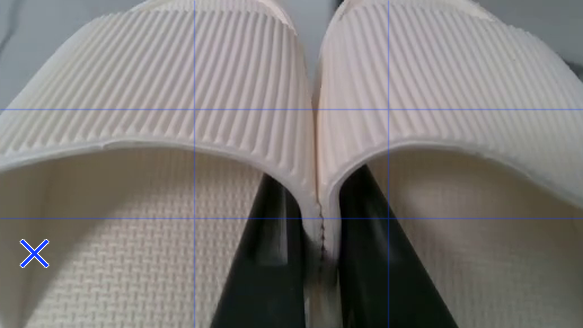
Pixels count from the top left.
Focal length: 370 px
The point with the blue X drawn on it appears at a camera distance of 12.1cm.
